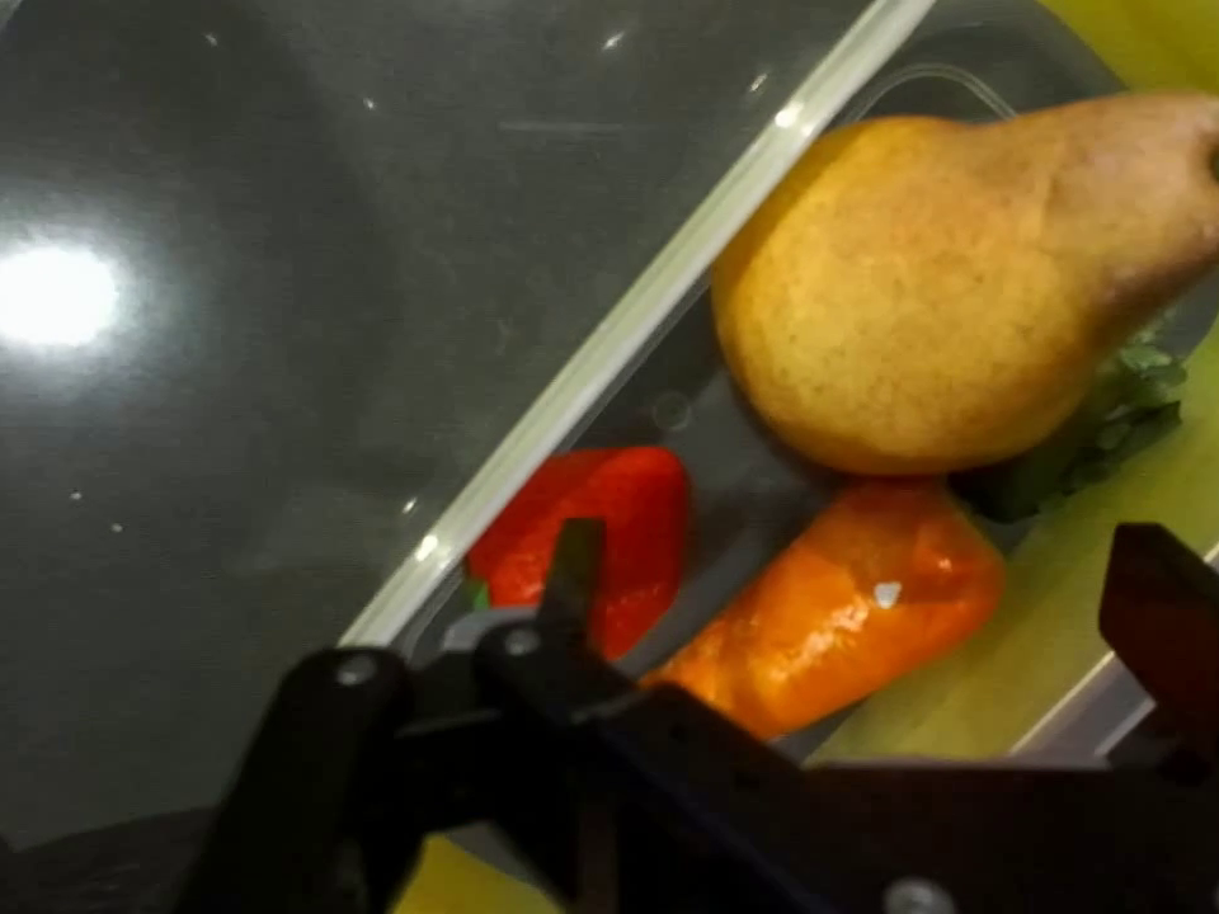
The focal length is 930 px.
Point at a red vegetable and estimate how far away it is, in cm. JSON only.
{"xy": [646, 533], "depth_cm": 20.0}
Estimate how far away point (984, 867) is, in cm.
8.1
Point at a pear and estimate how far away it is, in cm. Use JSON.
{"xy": [930, 278], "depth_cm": 14.0}
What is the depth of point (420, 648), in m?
0.221
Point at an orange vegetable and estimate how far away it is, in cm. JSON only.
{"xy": [846, 609], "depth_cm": 18.5}
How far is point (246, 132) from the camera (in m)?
0.189
